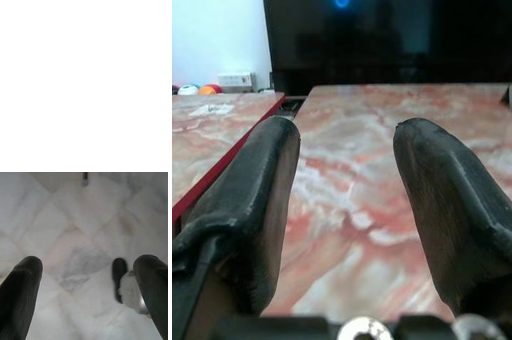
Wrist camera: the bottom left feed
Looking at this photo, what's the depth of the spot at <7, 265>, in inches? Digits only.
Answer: 24.8
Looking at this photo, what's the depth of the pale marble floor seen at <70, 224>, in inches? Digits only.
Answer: 24.5
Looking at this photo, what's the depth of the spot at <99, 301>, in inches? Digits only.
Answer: 24.3
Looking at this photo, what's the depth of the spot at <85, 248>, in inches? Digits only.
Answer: 24.4
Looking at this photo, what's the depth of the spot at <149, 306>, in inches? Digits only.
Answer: 3.3
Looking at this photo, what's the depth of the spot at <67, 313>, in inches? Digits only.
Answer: 24.4
